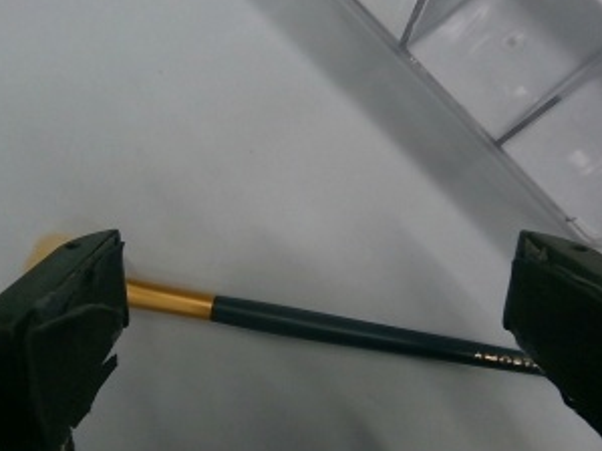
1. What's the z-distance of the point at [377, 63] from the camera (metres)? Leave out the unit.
0.141
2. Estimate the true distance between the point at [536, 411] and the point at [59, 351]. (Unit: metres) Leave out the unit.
0.123
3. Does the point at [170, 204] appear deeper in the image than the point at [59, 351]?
Yes.
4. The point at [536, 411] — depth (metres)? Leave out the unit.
0.124
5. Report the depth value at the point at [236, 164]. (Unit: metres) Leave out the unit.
0.135
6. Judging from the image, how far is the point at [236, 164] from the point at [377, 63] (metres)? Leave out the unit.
0.055
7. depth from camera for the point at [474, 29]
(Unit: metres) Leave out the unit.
0.141
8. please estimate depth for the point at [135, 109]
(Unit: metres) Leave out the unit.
0.137
